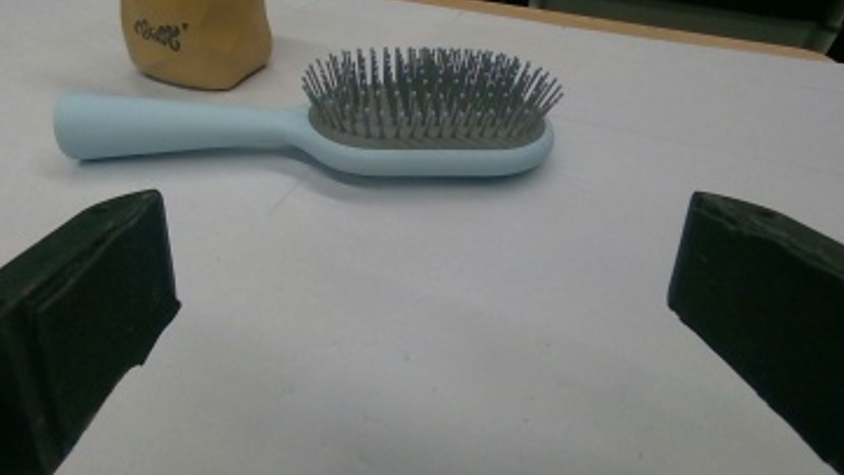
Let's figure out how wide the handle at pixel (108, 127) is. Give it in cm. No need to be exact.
2

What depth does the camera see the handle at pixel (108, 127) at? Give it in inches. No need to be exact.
9

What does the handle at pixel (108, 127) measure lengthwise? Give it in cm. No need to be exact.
10

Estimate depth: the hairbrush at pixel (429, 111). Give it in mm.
212

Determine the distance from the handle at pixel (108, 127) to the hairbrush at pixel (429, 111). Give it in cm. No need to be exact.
14

